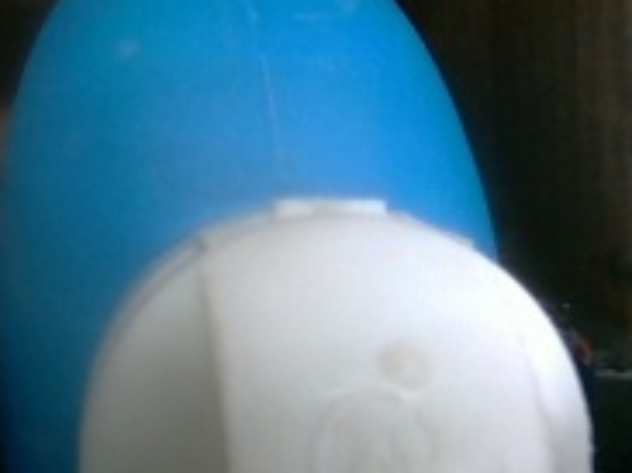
1. dist pixel (499, 136) to pixel (568, 122) (centimetres)?
0.9
2. What's the distance to pixel (543, 198) from the camera position (centimetres)?
8.7
3. I'd like to know the distance between pixel (575, 284) and pixel (309, 391). Report lengths in centimetres.
4.0
4. Which sits further from the lens, pixel (22, 1) or pixel (575, 284)?
pixel (22, 1)
5. How much distance separates the camera from pixel (309, 391) (centimetres)?
5.6
6. Along the viewing direction, how far away is pixel (499, 136) (centimetres)?
9.5
7. Let me know the depth of pixel (509, 46). Report lengths in centimetres.
9.7
